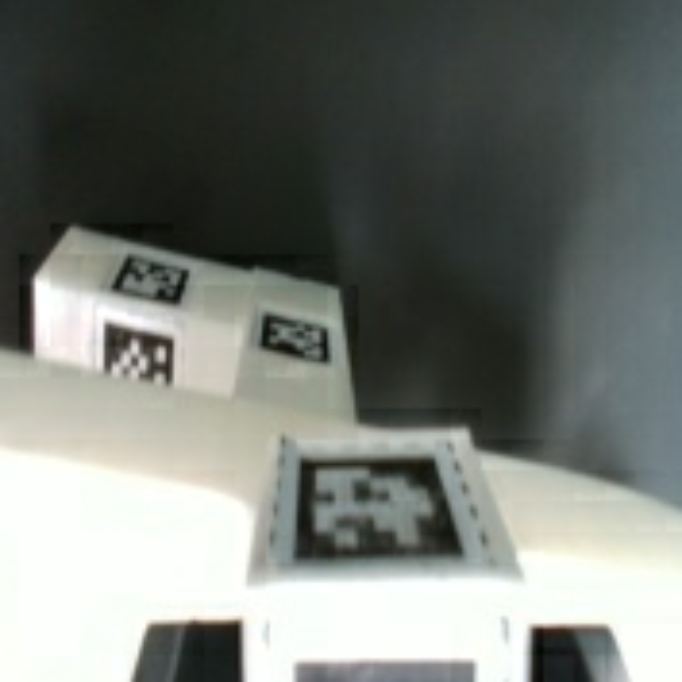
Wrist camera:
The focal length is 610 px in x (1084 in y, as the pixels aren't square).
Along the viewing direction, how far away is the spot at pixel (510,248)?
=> Approx. 0.211 metres
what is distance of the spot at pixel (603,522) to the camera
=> Approx. 0.136 metres
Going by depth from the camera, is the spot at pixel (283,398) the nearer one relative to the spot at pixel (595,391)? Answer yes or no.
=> Yes
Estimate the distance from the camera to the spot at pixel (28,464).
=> Approx. 0.109 metres
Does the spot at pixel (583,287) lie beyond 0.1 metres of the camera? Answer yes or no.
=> Yes
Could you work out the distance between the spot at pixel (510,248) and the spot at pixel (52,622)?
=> Approx. 0.157 metres
